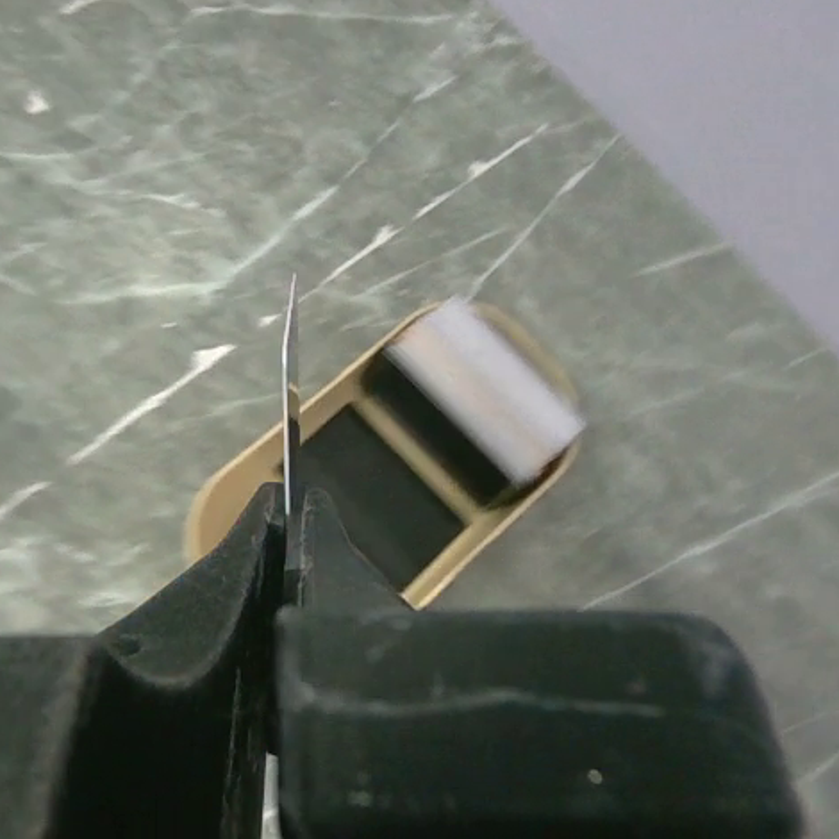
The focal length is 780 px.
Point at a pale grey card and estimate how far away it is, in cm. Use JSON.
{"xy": [484, 393], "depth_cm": 34.5}
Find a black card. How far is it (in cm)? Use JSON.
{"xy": [361, 484], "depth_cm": 38.4}
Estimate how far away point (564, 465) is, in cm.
35.8
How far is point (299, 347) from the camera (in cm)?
40.5
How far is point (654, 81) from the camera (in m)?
0.437
